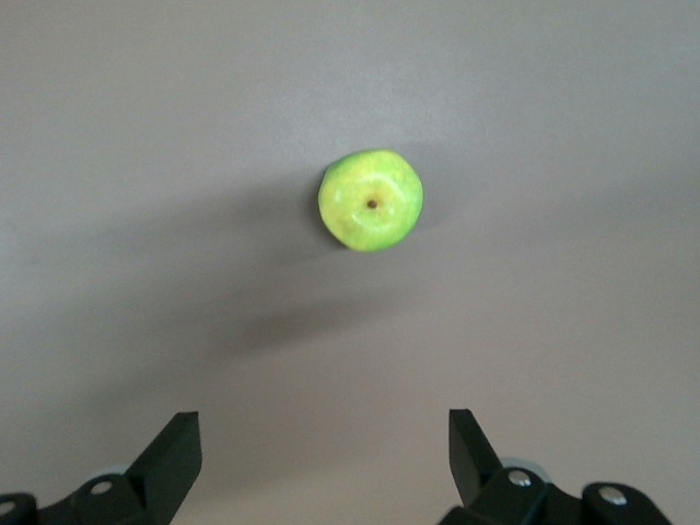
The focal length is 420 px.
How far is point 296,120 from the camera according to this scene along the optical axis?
354 millimetres

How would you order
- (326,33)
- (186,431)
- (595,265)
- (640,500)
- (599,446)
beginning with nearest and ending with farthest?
(640,500), (186,431), (326,33), (595,265), (599,446)

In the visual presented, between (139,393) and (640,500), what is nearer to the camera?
(640,500)

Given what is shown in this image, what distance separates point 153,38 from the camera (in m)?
0.33

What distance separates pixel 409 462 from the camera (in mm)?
435

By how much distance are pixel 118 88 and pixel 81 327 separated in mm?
209

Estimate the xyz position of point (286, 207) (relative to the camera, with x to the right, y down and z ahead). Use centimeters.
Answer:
(-5.8, -5.0, 36.9)

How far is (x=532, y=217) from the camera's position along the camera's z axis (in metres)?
0.39

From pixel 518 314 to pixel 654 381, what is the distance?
176 millimetres

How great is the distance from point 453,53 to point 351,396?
0.32 metres

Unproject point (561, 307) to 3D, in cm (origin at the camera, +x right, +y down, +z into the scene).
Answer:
(20.5, 4.3, 41.3)

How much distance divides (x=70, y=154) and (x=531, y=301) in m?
0.43

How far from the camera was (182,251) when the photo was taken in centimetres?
36.9

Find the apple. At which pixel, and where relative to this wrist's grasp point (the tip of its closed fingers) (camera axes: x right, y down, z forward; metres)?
[371, 199], offset (0.025, -0.108, 0.151)

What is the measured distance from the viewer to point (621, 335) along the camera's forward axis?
42.6cm

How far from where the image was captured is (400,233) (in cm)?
31.9

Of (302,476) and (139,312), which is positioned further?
(302,476)

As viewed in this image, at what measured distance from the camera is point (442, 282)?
0.40 m
